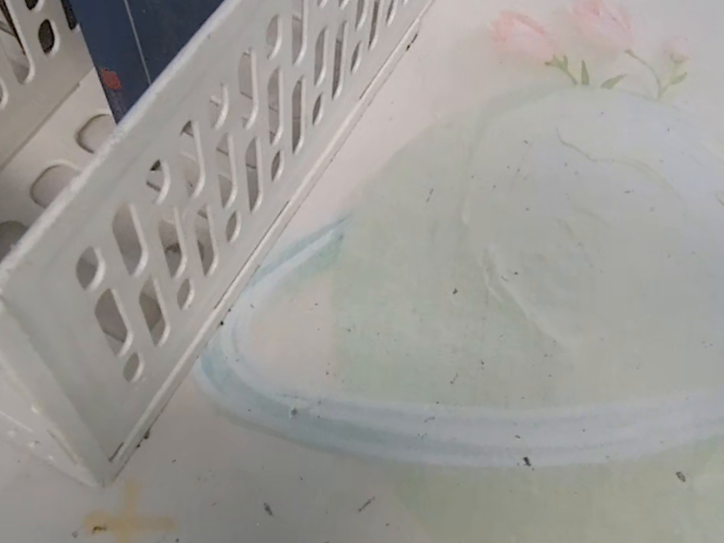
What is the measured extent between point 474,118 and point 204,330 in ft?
0.412

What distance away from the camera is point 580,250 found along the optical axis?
25.5 centimetres

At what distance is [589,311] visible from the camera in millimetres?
243

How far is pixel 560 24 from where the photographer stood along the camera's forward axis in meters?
0.309

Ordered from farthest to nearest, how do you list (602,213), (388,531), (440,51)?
1. (440,51)
2. (602,213)
3. (388,531)

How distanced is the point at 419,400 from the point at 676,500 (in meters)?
0.086

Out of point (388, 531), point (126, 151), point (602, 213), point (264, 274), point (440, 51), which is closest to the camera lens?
point (126, 151)

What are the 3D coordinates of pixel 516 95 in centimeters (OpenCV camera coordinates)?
(6.0, -6.0, 28.8)

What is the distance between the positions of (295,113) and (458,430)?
0.337ft

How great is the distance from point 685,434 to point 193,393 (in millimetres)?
155

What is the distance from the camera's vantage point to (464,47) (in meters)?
0.298

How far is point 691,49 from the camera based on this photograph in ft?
1.013

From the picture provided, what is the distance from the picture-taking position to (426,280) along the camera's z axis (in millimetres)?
245

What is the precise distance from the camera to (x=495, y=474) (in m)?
0.213

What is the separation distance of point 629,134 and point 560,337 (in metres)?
0.090

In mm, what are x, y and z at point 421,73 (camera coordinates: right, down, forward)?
(24, -66, 289)

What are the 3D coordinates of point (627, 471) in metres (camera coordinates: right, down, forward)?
(0.084, 0.059, 0.216)

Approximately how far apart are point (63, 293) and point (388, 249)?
0.120 metres

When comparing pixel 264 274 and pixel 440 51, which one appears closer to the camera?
pixel 264 274

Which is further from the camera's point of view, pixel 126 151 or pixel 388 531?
pixel 388 531

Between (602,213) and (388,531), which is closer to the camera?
(388,531)

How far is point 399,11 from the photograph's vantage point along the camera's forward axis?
0.275 m

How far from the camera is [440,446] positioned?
0.711 ft
